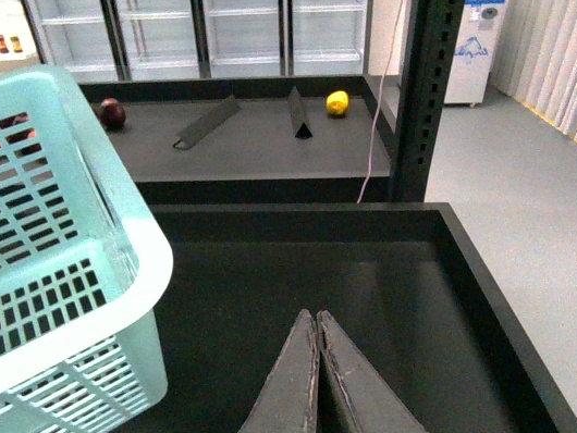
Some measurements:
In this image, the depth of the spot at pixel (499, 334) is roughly 54.6 centimetres.
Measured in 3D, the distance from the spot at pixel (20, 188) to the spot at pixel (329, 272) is 48.3 centimetres.
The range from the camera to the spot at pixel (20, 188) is 40.2 centimetres.
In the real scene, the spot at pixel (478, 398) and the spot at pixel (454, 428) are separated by 5.7 centimetres, point to point.
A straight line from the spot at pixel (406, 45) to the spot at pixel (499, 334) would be 45.4 centimetres long.
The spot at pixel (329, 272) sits 74.0 centimetres from the camera.
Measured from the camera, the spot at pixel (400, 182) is 79.5 centimetres away.
